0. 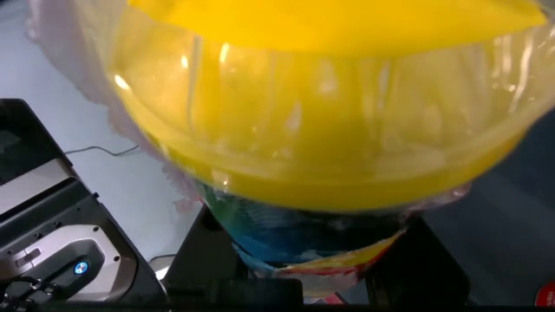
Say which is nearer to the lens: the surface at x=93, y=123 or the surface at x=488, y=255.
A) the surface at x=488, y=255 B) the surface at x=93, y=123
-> A
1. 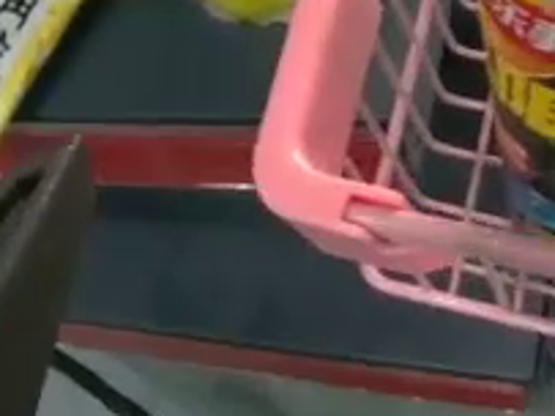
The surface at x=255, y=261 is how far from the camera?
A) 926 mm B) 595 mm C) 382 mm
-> A
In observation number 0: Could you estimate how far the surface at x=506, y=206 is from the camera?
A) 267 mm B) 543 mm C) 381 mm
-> A
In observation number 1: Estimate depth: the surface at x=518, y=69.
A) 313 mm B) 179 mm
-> B
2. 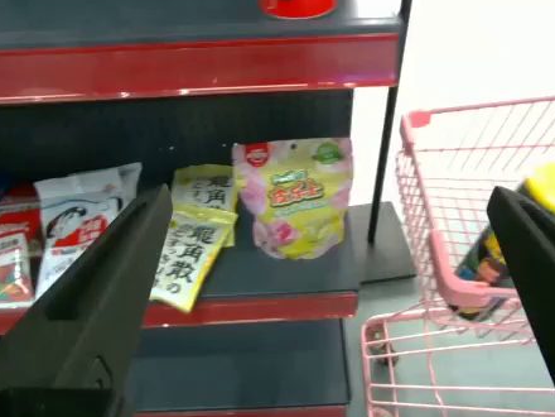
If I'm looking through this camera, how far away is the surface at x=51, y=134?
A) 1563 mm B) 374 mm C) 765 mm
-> C
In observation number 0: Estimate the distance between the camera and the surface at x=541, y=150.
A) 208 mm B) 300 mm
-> B
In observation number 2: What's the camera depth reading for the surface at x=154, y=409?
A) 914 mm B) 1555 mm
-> A
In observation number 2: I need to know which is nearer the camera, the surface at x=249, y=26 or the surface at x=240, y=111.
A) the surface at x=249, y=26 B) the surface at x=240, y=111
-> A
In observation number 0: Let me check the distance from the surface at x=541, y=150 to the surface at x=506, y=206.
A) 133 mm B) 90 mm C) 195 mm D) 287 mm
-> B
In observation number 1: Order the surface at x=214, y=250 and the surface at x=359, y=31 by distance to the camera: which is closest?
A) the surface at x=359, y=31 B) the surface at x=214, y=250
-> A
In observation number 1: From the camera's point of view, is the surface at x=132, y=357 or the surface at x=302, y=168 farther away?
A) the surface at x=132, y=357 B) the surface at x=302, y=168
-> A
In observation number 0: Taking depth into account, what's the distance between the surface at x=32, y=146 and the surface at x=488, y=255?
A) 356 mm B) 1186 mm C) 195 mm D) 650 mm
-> D
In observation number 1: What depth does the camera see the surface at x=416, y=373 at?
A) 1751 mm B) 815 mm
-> B
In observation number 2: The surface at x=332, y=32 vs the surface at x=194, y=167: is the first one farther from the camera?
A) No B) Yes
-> A
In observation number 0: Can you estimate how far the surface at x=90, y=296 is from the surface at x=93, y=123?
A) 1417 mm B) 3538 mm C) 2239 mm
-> A
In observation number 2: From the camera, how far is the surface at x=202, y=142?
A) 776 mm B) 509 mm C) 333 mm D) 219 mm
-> A
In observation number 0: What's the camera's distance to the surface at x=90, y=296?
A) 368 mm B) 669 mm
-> A
